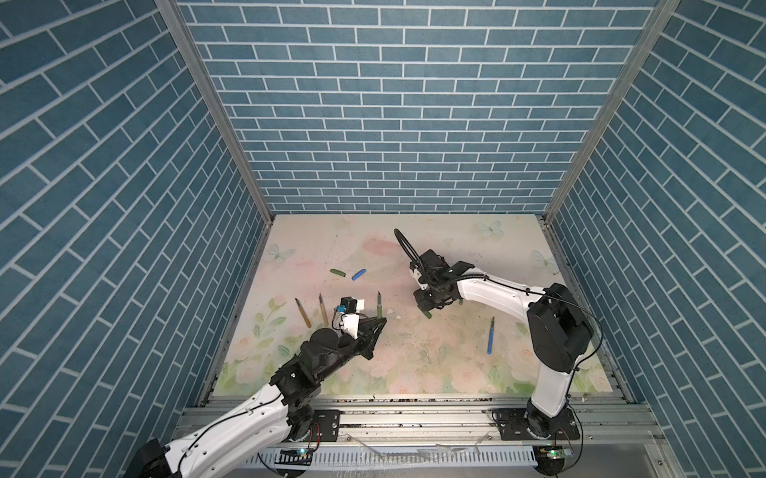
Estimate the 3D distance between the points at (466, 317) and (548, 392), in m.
0.364
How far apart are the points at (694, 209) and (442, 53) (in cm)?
71.3
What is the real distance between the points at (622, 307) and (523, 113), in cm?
66.1
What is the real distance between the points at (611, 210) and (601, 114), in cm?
30.5
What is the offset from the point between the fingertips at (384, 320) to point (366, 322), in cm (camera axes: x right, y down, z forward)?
-4.3, -0.5, -3.2
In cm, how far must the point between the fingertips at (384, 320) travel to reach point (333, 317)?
15.8
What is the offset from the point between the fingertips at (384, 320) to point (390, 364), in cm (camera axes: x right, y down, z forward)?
1.3, 15.6, 10.3
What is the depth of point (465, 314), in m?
0.957
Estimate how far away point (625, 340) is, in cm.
86.2
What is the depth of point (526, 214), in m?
1.265
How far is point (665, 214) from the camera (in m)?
0.729
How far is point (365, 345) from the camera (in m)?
0.658
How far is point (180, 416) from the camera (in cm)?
76.7
